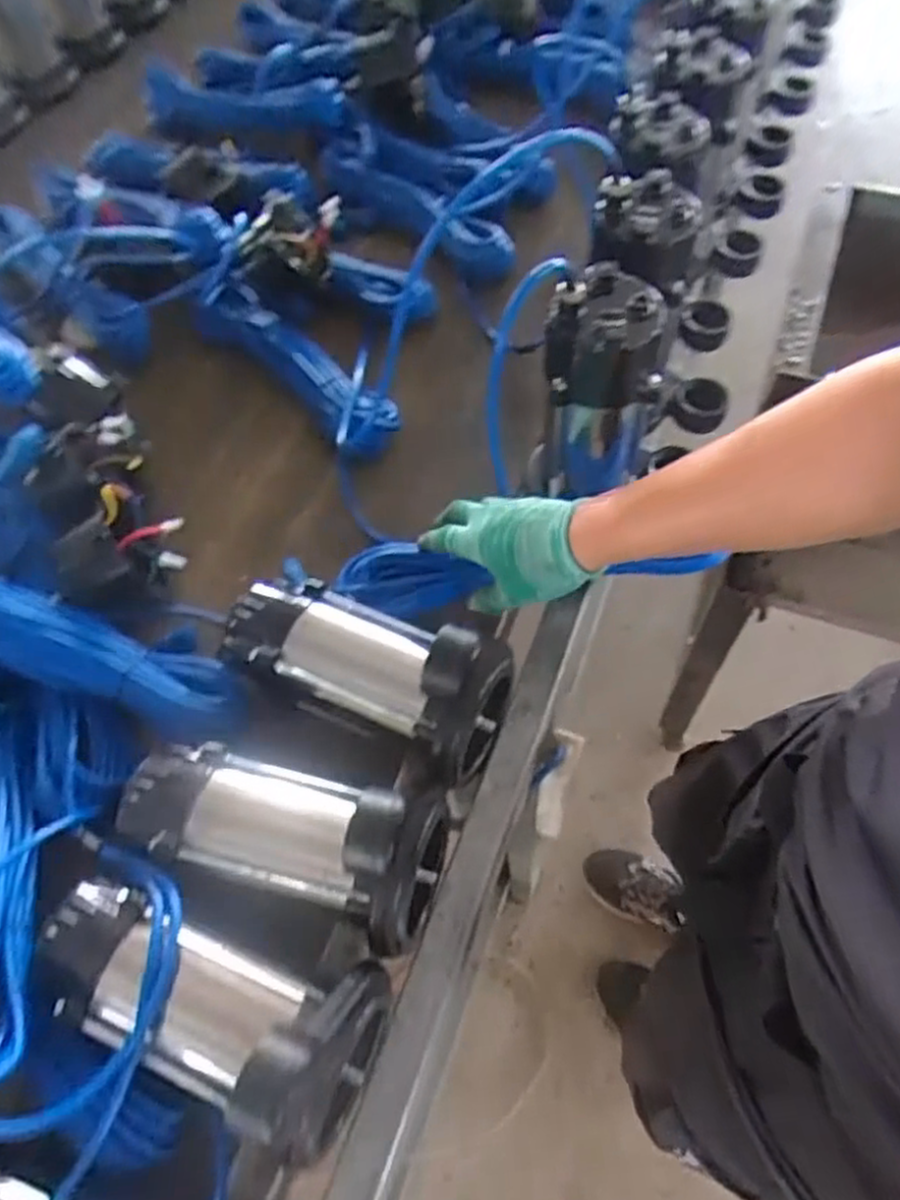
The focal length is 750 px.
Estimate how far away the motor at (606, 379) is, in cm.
66.9
